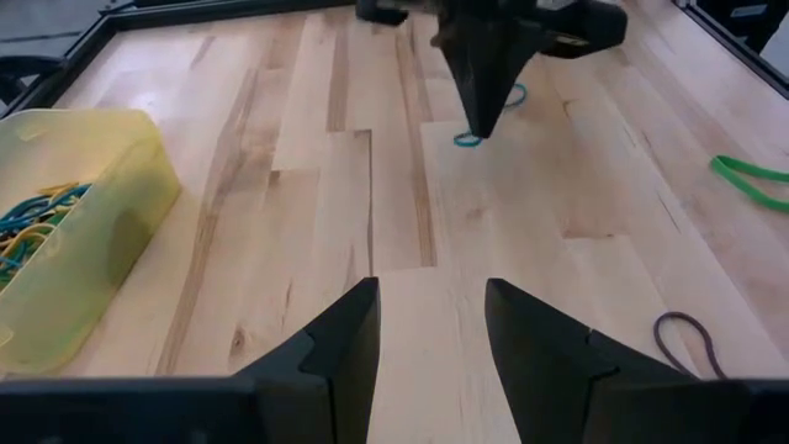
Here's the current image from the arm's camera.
Query: Distance from the jaw tips to the yellow bin at x=96, y=147 along the approach axis? Report lengths in inches. Round it. Answer in a sentence.
Result: The axial distance from the jaws to the yellow bin at x=96, y=147 is 9in.
Query: how much left or right till im lined up with the yellow bin at x=96, y=147
Report lengths in inches. Round it. Answer in a sentence.
Result: Seen from the wrist camera, the yellow bin at x=96, y=147 is offset from the fingertips by 10in to the left.
